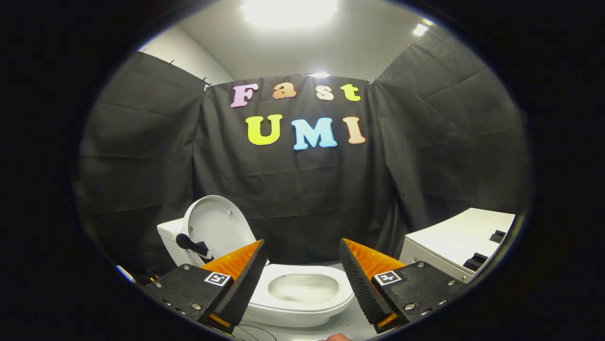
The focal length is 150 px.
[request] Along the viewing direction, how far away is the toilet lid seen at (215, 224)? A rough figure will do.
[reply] 46 centimeters.
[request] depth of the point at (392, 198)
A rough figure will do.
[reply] 116 centimeters.
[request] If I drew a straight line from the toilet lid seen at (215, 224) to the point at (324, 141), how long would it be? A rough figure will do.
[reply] 113 centimeters.
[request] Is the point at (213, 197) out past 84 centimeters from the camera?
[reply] No.
